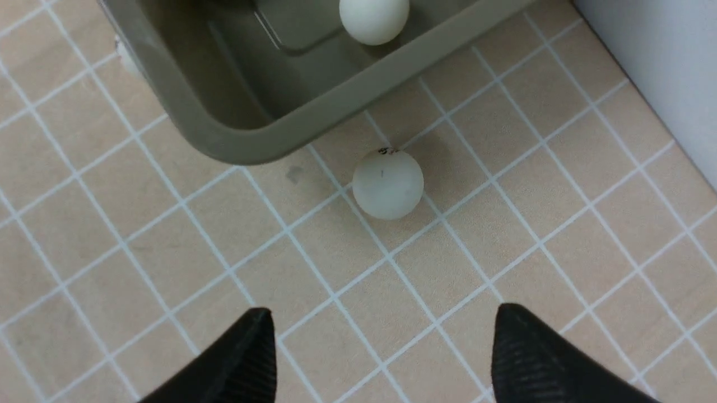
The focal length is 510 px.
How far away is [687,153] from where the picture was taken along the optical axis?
326 millimetres

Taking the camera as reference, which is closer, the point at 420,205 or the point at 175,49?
the point at 175,49

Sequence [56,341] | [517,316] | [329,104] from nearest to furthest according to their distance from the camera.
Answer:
[517,316]
[329,104]
[56,341]

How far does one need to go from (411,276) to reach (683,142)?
194 mm

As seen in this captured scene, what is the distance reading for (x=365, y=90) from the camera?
21.8cm

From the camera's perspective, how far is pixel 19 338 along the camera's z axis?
28.5 cm

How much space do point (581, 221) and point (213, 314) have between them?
0.748ft

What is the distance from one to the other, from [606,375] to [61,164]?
30.7cm

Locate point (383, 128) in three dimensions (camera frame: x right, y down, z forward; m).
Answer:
(0.009, -0.050, 0.310)

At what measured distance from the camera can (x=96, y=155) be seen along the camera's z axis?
0.973 feet

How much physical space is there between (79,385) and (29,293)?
59 mm

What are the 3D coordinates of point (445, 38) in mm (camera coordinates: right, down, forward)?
(33, -75, 223)

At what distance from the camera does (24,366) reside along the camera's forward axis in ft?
0.931

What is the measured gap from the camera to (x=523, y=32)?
0.323m

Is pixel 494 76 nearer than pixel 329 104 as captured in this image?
No

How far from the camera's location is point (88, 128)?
297mm

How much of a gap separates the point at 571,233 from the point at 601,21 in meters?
0.137

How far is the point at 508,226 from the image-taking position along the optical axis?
0.310m

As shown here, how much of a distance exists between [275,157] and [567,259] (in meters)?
0.195

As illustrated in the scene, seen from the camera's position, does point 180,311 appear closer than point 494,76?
Yes

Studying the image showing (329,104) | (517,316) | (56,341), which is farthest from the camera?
(56,341)

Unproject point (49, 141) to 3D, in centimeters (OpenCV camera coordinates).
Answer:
(-18.5, -4.0, 29.5)

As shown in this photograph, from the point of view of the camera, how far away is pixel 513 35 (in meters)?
0.322
